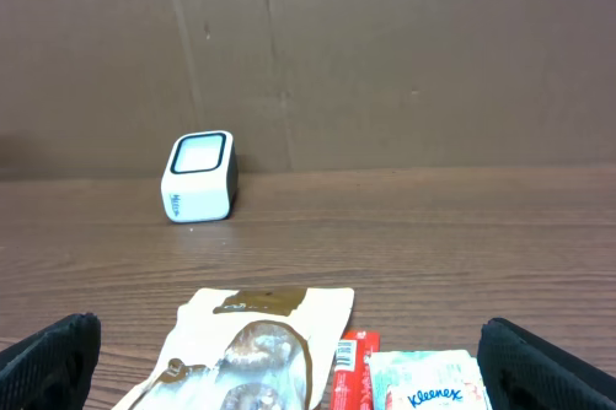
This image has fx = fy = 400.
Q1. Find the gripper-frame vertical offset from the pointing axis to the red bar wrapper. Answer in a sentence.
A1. I'd say 6.5 inches down.

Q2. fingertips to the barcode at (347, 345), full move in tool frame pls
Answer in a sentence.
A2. The move is 1.7 inches to the right, 6.5 inches down and 6.3 inches forward.

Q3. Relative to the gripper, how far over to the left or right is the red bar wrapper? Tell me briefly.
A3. Looks like 1.6 inches to the right.

